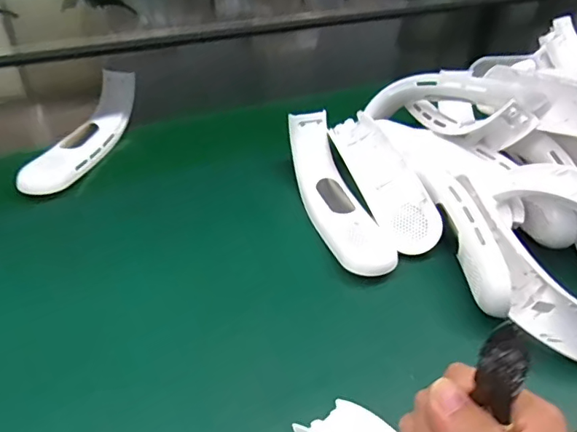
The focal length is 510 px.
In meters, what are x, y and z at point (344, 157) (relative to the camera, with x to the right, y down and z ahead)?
(0.058, -0.061, 0.525)

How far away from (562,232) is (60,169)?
1.612 ft

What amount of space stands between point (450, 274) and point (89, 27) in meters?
1.700

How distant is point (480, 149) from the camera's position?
1.728 ft

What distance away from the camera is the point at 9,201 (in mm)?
577

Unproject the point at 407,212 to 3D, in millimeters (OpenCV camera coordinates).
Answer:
(112, -3, 478)

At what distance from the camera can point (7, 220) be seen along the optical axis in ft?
1.849

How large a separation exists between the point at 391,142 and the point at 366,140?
2.6 centimetres

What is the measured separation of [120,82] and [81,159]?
0.121 meters

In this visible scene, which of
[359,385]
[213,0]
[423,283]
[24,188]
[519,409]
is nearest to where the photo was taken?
[519,409]

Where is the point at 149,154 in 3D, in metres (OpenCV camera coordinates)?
(-0.183, -0.081, 0.670)

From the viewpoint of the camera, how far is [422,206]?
0.473m

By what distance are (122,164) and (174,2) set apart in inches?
55.21

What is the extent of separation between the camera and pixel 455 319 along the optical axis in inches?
15.55

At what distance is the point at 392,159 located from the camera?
503mm

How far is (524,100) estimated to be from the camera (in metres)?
0.474

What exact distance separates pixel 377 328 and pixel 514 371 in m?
0.187

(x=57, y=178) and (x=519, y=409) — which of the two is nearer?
(x=519, y=409)

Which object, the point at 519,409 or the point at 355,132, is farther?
the point at 355,132

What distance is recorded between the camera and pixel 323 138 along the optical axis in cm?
54.0

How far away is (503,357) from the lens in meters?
0.213

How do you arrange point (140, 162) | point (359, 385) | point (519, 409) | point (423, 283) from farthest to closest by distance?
point (140, 162)
point (423, 283)
point (359, 385)
point (519, 409)

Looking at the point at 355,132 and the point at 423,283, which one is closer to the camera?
the point at 423,283
